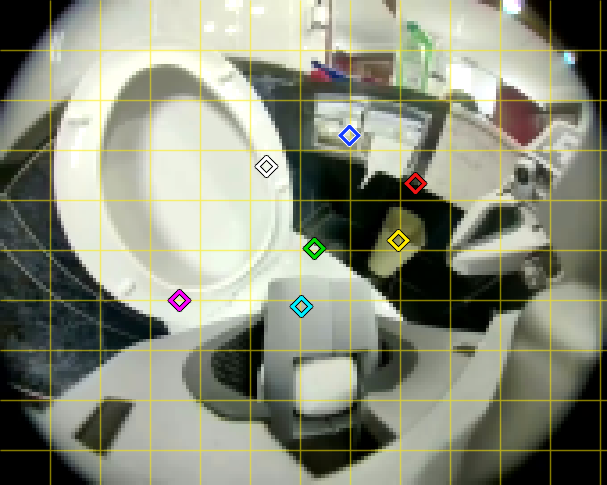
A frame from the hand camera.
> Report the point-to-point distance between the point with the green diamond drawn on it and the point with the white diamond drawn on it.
251 mm
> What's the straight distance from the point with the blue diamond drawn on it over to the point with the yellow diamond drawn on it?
445 mm
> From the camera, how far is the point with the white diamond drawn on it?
204 mm
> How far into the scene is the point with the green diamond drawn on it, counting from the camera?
392 mm
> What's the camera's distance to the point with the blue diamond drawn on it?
327 mm
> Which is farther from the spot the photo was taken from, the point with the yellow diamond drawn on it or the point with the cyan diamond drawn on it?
the point with the yellow diamond drawn on it
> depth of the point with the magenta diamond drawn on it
167 mm
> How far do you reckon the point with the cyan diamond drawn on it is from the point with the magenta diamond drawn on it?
208 mm
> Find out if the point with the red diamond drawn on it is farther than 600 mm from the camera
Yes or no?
no
